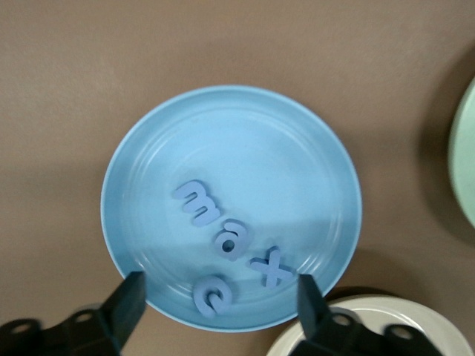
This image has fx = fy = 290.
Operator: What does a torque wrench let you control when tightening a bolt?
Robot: How much torque is applied
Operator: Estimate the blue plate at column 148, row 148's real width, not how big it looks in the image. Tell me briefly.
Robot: About 19.4 centimeters.
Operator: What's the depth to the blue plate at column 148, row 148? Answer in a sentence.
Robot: It's roughly 21.8 centimeters from the lens.
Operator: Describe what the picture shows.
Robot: A round dish holding a few small bluish shapes that look like numbers and a symbol sits on a brown surface, with parts of other dishes at the edges and dark gripper fingers at the bottom.
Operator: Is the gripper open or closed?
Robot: The gripper is open, with its two fingers apart.
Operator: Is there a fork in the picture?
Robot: No, there is no fork in view.
